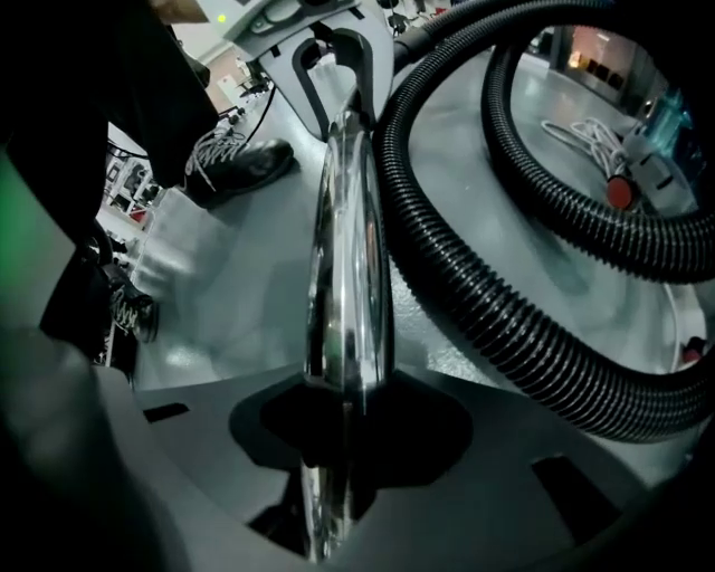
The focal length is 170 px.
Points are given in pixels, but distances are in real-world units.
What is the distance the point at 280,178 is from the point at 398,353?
27.5 centimetres

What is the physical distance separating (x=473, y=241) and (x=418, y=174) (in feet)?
0.31

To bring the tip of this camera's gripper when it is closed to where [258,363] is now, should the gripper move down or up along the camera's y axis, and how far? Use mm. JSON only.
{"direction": "down", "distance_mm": 23}

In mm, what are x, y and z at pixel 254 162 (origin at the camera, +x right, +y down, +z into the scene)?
(-143, -170, 195)

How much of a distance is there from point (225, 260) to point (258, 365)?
149 millimetres

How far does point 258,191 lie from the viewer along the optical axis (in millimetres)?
229

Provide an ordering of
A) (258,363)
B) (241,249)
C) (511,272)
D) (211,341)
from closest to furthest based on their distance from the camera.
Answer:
1. (511,272)
2. (258,363)
3. (211,341)
4. (241,249)

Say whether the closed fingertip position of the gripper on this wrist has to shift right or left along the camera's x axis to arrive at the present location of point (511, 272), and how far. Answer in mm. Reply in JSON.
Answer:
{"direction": "right", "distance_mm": 130}

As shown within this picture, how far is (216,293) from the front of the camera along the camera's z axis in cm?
17.9

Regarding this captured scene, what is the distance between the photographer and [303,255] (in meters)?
0.16

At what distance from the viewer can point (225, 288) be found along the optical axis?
17.6 cm

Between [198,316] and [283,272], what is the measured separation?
5.91 inches

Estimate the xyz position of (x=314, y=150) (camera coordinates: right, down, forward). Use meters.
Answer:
(-0.061, -0.207, 0.229)

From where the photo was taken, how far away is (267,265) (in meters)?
0.17

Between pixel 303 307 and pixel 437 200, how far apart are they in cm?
15.7

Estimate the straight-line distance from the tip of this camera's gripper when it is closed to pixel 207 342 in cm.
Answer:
17.4

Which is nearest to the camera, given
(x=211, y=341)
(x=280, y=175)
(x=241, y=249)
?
(x=211, y=341)

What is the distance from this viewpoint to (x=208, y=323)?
0.544ft

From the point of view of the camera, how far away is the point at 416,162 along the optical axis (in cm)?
16.5

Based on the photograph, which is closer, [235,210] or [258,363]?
[258,363]

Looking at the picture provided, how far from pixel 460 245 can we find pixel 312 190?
0.581 ft

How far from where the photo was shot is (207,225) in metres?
0.24

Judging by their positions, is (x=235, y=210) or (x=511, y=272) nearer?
(x=511, y=272)

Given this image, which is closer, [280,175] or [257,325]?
[257,325]

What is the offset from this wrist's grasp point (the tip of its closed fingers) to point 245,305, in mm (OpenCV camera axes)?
(-104, -26, 50)

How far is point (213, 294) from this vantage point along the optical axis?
180mm

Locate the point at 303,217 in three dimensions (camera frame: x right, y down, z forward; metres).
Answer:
(-0.056, -0.070, 0.180)
